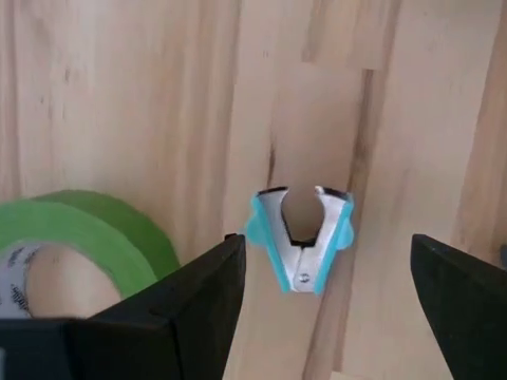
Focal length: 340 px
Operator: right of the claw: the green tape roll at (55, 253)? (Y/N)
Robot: N
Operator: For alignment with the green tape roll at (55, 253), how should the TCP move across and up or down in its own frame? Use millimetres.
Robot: 147 mm to the left / 41 mm down
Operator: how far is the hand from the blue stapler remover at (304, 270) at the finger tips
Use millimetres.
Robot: ~55 mm
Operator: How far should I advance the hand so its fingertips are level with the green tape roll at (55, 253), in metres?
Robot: ~0.07 m
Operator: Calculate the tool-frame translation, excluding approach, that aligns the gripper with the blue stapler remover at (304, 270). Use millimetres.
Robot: 8 mm to the left / 34 mm down
